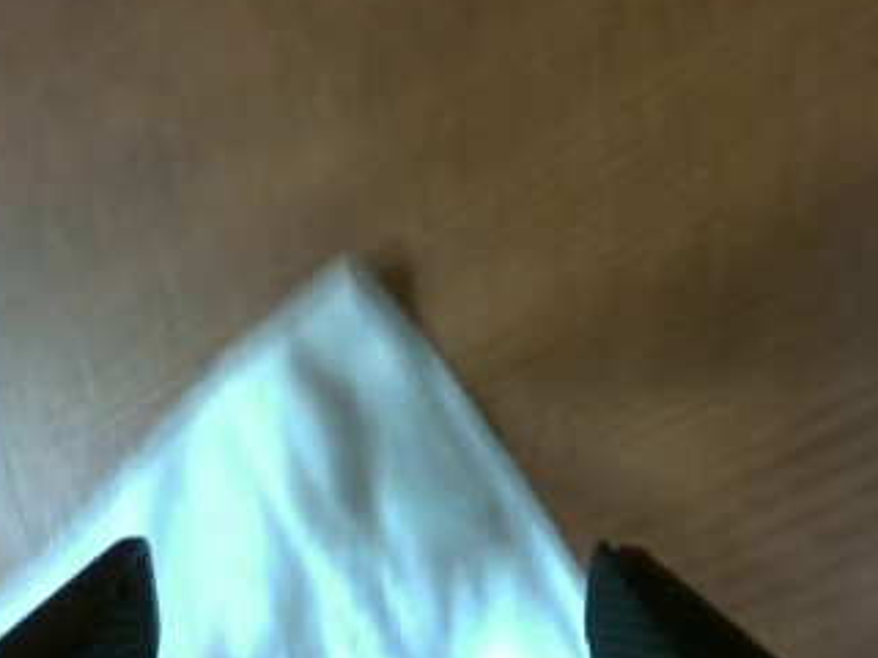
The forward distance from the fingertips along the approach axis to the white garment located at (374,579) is 1.1 inches.
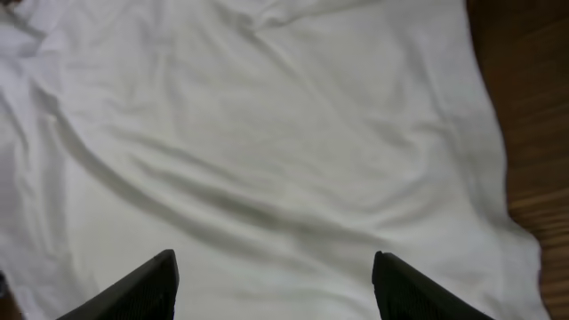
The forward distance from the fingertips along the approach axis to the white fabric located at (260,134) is 6.2 inches.
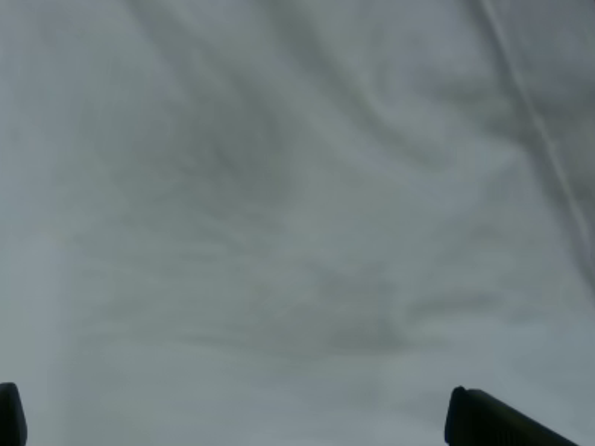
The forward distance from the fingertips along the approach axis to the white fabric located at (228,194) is 4.9 inches.
